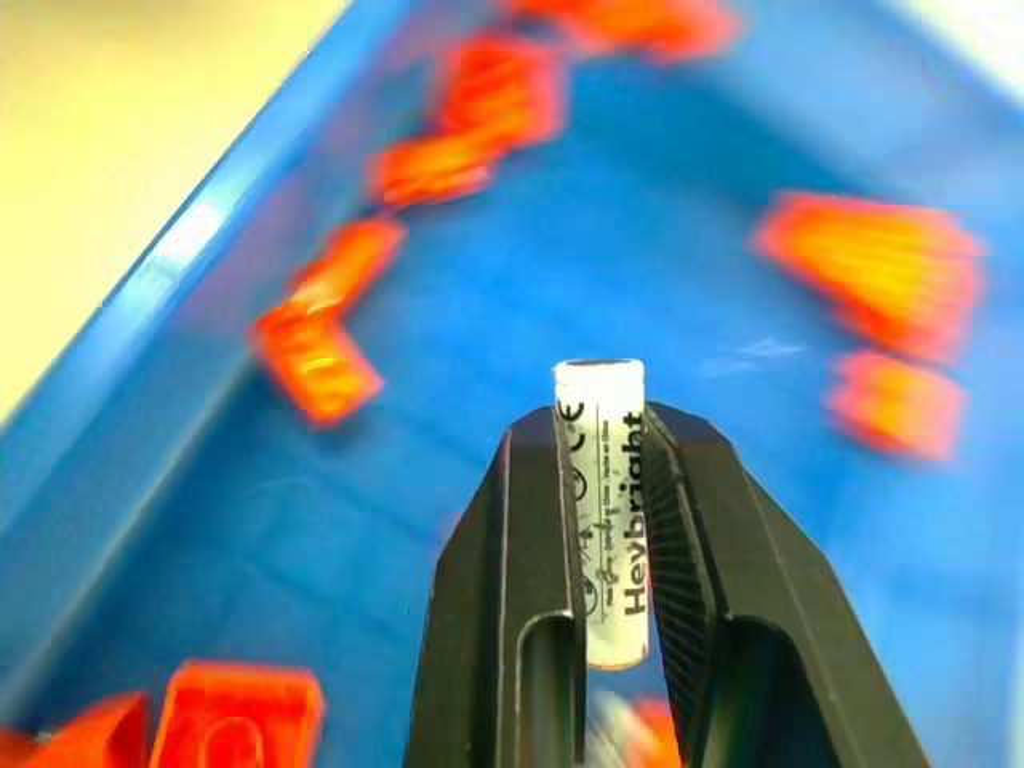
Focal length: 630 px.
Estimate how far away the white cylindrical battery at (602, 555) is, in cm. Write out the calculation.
Real span ≈ 4.6 cm
Endpoints: (599, 362), (605, 669)
Span in pixels = √((605 - 599)² + (669 - 362)²) = 307 px
Depth = focal length · real span / span in pixels = 630 · 4.6 / 307 = 9.4 cm
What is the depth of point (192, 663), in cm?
14.3
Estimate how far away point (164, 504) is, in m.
0.151
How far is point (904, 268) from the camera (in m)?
0.240
